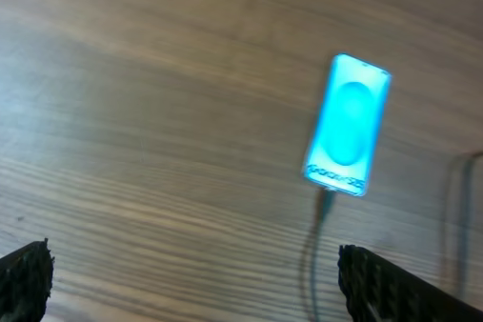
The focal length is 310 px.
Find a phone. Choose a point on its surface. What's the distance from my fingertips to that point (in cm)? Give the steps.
Where the fingertips would meet: pixel (198, 260), depth ≈ 9.5 cm
Phone: pixel (337, 166), depth ≈ 33.2 cm
Forward = object depth - fingertip depth = 33.2 - 9.5 = 23.7 cm
Right of the fingertips ≈ 14.8 cm
Down from the fingertips ≈ -1.8 cm
Total distance = sqrt(forward^2 + right^2 + down^2) = sqrt(23.7^2 + 14.8^2 + (-1.8)^2) = 28.0 cm
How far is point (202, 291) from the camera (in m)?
0.299
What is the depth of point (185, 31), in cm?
31.5
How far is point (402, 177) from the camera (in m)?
0.351
